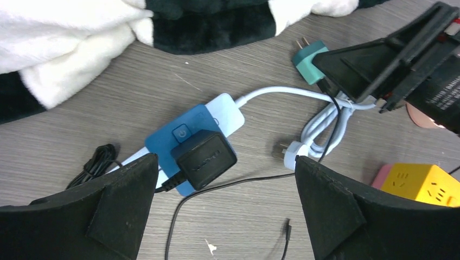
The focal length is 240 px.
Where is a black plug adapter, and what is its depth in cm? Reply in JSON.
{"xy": [205, 156], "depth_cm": 14.9}
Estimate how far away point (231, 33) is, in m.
0.276
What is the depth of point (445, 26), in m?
0.187
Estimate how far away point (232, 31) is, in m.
0.276
